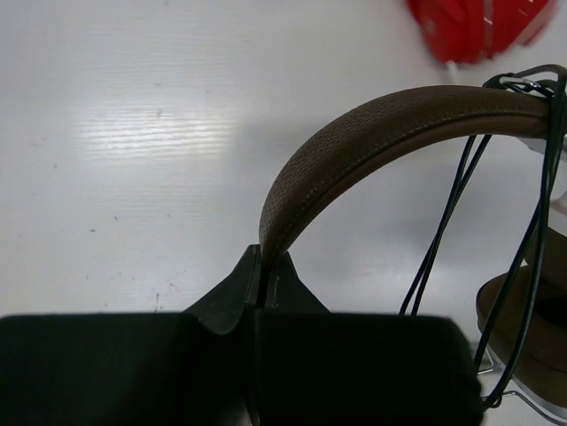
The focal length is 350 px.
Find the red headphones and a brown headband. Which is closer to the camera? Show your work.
Red headphones: at (465, 31), depth ≈ 27.9 cm
Brown headband: at (394, 124), depth ≈ 9.8 cm
Comparison: 9.8 < 27.9
Closer: brown headband
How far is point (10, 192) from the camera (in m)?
0.324
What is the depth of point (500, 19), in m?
0.273
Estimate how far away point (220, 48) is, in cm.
31.9
